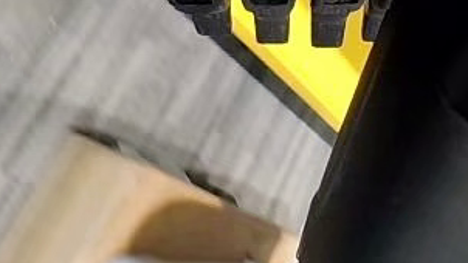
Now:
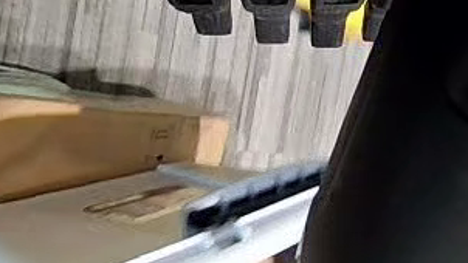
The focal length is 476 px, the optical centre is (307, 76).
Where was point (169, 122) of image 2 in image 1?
[264, 231]
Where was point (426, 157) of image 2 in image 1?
on the gripper
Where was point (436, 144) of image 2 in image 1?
on the gripper
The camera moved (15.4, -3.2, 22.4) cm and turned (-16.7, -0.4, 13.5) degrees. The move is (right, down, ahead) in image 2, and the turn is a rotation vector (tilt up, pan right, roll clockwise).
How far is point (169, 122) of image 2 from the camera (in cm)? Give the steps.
Match in image 1: (264, 231)
Lens distortion: small
Corrected for the turn = (264, 231) rotated by (16.7, 0.4, -13.5) degrees = (289, 93)
Parallax in x = 289 − 169 = 120 px
Pixels from centre = 289 − 307 = -18 px
Depth = (focal length × move right − pixels from centre × move ahead) ÷ parallax = (476 × 15.4 − (-18) × 22.4) ÷ 120 = (7330.4 − (-403.2)) ÷ 120 = 7733.6 ÷ 120 = 64.4 cm
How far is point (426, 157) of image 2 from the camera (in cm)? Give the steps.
Match in image 1: it moves with the camera, so can't triangulate
Estimated depth ≈ 6.9 cm
